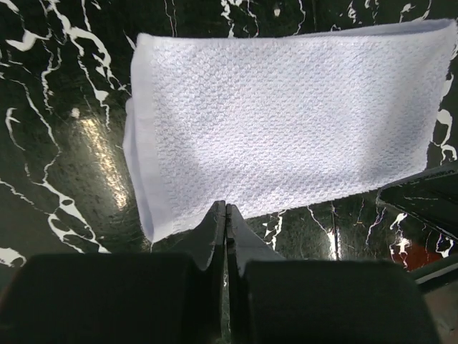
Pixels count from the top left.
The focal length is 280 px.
Can you estimate how wide the white towel at 266,125 actually is, in centimeters? Round it. Answer in a sentence. The span of the white towel at 266,125 from edge to edge is 12cm.
Guess the length of the white towel at 266,125. [centimeters] Round it. Answer in a sentence. Physically, the white towel at 266,125 is about 25cm in length.
Can you tell how far the white towel at 266,125 is from the camera, in centimeters? Round it. Answer in a sentence. The white towel at 266,125 sits 20cm from the camera.
